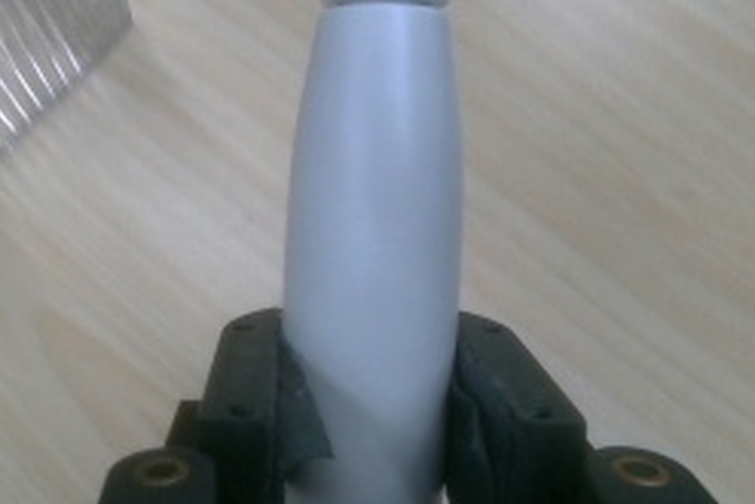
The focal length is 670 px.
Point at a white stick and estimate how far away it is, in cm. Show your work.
Position in the image: (374, 239)
Opposite edges: (287, 314), (455, 321)
Size in the image = sqrt((455 - 287)^2 + (321 - 314)^2) = 168 px
Actual size: about 2.2 cm
Depth = focal length * actual size / size in the image = 670 * 2.2 / 168 = 8.8 cm
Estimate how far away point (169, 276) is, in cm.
20.9
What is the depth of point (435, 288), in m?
0.09
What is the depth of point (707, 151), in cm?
22.1
